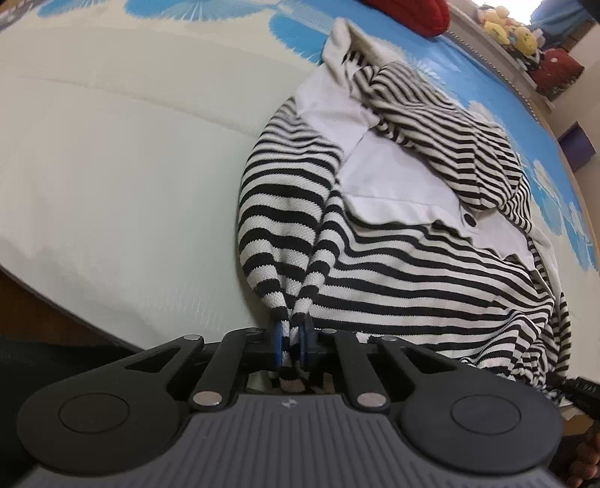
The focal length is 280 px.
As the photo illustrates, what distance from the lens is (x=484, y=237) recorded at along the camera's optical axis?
0.307 m

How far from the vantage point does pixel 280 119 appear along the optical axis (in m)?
0.261

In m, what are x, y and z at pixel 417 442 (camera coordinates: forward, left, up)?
(0.043, -0.025, -0.039)

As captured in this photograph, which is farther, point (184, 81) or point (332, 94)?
point (332, 94)

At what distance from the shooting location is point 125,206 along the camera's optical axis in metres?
0.194

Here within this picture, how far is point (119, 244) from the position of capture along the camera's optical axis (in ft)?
0.600

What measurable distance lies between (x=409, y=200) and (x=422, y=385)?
0.786ft

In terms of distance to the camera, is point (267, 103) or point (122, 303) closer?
point (122, 303)

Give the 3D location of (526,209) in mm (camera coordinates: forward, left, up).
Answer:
(360, -410, 70)

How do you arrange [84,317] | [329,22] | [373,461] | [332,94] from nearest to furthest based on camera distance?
[373,461] < [84,317] < [332,94] < [329,22]

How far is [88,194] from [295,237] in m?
0.179

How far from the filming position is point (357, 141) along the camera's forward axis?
28.9 centimetres

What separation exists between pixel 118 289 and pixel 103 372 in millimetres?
134

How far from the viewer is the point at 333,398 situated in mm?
61

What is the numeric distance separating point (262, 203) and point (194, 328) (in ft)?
0.328

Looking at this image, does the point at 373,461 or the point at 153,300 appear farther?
the point at 153,300

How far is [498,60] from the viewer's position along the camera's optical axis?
902 millimetres

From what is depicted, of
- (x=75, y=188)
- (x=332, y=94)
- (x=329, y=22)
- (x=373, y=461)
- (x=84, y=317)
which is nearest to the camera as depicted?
(x=373, y=461)

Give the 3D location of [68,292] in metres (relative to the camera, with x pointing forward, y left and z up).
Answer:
(0.157, 0.169, -0.032)

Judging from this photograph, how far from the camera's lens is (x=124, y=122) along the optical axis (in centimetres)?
21.9

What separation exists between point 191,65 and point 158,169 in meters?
0.166

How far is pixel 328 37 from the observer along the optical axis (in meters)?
0.374

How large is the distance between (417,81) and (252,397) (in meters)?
0.438
